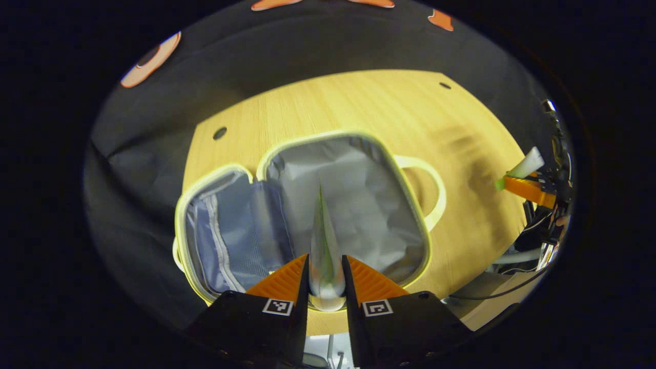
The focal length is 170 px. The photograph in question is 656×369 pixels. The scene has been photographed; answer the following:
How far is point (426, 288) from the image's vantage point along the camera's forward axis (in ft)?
0.714

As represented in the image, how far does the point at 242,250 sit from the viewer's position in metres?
0.246

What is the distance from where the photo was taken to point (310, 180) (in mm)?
324

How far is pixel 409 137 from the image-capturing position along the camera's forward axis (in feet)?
1.139

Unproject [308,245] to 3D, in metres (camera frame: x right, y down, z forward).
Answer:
(-0.032, 0.115, 0.268)

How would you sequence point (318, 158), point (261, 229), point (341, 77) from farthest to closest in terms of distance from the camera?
point (341, 77)
point (318, 158)
point (261, 229)

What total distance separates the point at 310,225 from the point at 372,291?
21.2cm

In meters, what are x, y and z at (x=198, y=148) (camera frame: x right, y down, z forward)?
(-0.425, -0.144, 0.406)

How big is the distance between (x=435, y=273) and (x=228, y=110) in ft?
2.604

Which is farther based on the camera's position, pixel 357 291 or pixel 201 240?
pixel 201 240

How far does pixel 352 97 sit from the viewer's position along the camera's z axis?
1.345ft

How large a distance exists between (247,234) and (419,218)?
0.928ft

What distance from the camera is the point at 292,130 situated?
1.257 ft

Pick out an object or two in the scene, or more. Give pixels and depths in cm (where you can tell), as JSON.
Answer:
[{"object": "white tube", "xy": [527, 165]}, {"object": "pale yellow suitcase", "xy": [415, 205], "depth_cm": 21.0}]

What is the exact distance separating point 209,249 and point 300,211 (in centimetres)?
21.5

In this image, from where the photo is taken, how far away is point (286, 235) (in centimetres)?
26.3

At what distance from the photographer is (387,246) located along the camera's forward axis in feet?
0.794

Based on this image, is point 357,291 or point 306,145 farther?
point 306,145
